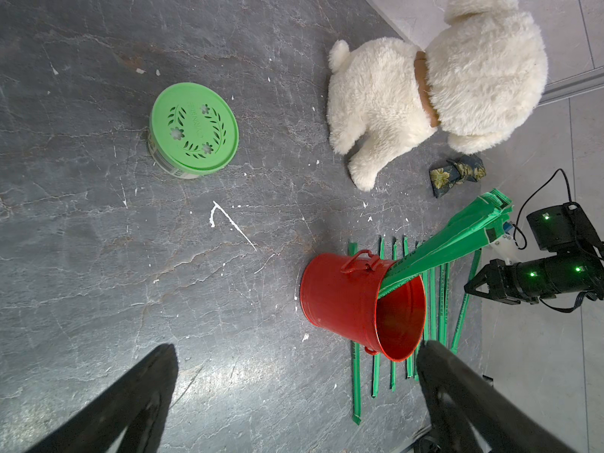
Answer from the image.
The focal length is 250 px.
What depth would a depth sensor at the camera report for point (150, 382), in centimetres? 8.2
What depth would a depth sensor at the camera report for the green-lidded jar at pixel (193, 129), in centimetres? 19.8
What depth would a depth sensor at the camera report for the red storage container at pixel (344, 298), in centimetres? 26.2
